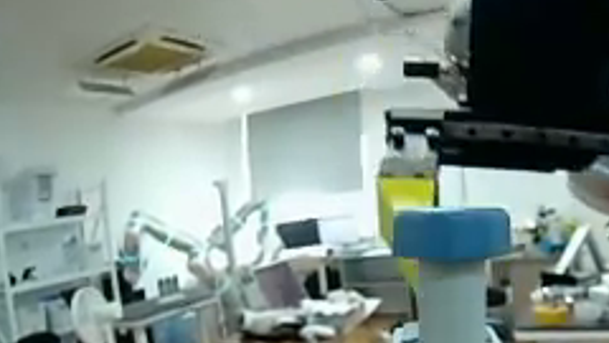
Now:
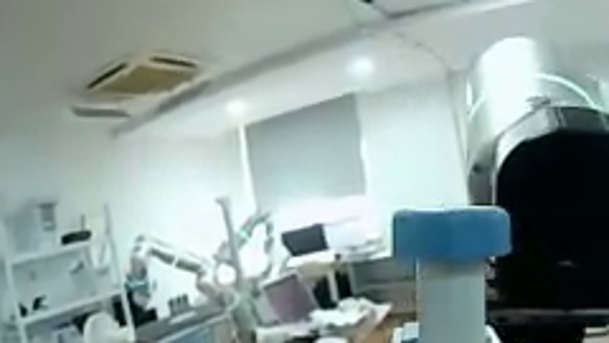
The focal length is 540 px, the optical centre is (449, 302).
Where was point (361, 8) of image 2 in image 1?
[373, 4]
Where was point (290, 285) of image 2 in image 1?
[281, 271]
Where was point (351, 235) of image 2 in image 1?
[344, 231]
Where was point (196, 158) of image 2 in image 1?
[197, 142]
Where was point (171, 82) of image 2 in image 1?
[178, 63]
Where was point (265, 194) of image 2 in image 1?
[262, 183]
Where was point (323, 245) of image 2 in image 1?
[316, 239]
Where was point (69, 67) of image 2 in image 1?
[78, 40]
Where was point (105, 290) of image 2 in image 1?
[95, 267]
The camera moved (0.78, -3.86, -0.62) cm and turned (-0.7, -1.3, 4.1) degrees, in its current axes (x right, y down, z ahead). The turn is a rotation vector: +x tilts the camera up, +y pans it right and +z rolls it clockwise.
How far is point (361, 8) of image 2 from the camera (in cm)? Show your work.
Same point in image 1: (373, 4)
Lens distortion: too large to triangulate
Depth ≈ 328.1 cm
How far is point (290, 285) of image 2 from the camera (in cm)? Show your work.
Same point in image 1: (281, 271)
Lens distortion: small
With the camera's turn undone = (281, 271) rotated by (0.7, 1.3, -4.1) degrees = (292, 276)
Parallax in y = 276 - 285 = -9 px, too small to triangulate
Depth ≈ 239.6 cm
